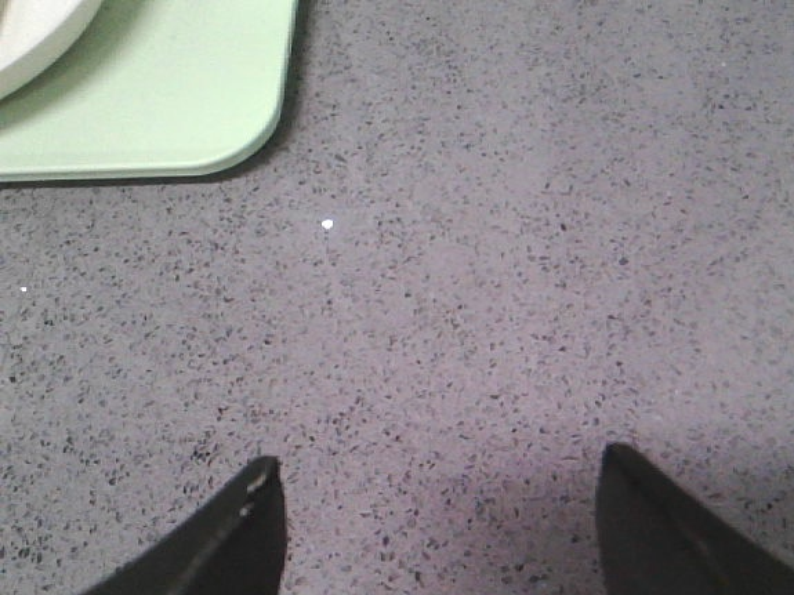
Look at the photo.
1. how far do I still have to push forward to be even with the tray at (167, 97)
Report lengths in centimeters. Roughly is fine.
23cm
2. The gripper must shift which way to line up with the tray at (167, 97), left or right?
Left
